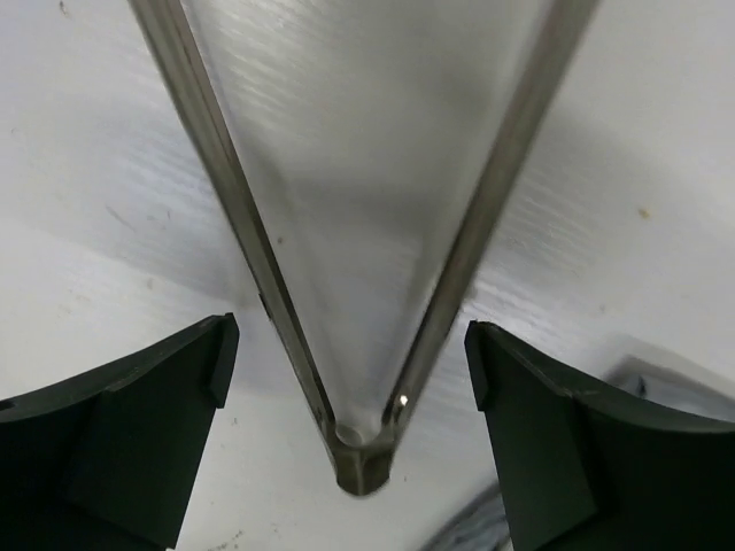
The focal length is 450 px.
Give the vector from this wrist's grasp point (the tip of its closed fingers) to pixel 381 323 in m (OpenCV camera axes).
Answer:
(0.011, -0.001, 0.013)

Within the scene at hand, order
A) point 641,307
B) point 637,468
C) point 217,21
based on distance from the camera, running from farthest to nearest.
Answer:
point 641,307 > point 217,21 > point 637,468

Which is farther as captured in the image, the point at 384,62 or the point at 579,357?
the point at 579,357

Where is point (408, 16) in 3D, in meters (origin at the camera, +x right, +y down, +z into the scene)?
(0.010, -0.066, 0.111)

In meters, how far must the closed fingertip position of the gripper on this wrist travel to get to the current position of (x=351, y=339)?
0.018

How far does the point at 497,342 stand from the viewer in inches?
4.89

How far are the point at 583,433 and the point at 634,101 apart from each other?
0.096 meters

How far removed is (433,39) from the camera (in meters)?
0.114

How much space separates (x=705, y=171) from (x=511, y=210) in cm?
5.8

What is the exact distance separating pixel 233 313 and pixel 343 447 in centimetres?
8.2

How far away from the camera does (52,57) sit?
116 millimetres

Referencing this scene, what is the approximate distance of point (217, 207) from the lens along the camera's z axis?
0.138m

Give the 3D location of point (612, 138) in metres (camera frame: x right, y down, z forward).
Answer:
(0.070, -0.040, 0.128)

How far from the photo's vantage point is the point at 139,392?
9.5cm

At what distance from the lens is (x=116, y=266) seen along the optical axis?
149 millimetres

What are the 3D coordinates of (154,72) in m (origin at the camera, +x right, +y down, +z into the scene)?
(-0.056, -0.055, 0.118)

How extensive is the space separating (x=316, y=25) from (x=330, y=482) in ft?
0.622

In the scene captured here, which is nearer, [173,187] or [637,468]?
[637,468]

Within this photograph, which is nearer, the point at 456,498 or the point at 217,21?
the point at 217,21

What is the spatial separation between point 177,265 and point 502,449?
0.377 ft

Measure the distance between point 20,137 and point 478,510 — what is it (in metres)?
0.232

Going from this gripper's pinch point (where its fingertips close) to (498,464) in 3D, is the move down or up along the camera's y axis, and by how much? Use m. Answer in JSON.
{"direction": "down", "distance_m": 0.035}

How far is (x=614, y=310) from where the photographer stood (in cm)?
16.0

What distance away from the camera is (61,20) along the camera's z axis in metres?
0.111

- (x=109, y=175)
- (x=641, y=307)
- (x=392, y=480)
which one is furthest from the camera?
(x=392, y=480)

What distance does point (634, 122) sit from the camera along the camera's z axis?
12.5cm

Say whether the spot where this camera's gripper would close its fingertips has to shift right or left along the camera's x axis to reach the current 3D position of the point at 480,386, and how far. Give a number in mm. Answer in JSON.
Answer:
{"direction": "right", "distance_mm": 43}
